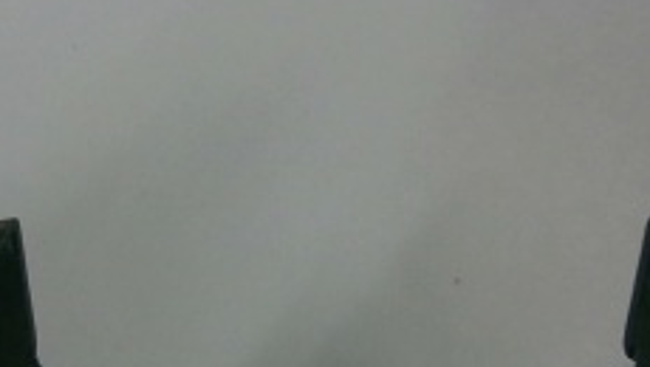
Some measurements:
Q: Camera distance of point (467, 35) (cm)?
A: 20.7 cm
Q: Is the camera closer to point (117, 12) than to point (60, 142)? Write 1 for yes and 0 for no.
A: 0
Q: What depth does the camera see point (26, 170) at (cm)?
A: 17.7 cm
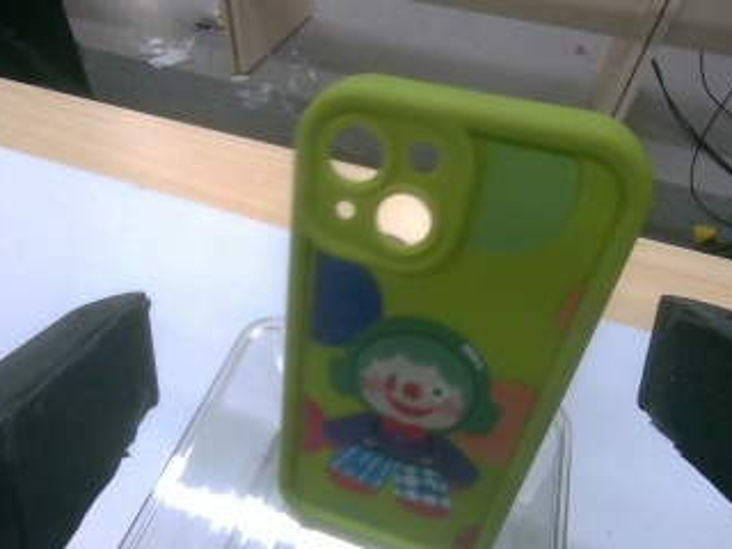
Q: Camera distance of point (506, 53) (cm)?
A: 187.7 cm
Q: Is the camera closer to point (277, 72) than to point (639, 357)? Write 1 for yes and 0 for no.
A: 0
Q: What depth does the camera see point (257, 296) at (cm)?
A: 25.9 cm
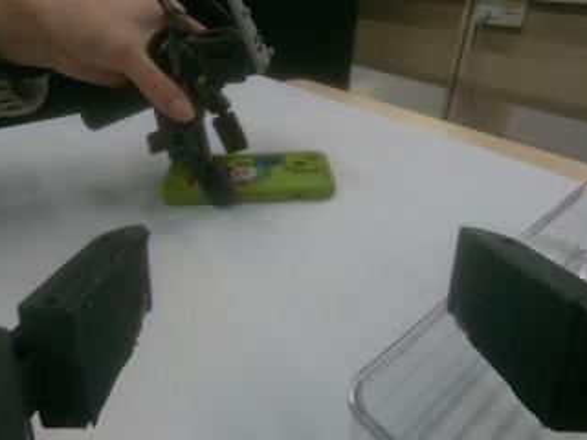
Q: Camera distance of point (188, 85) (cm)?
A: 29.0 cm
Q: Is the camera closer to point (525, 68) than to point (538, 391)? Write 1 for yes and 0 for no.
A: 0
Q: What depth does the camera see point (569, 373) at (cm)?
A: 7.1 cm
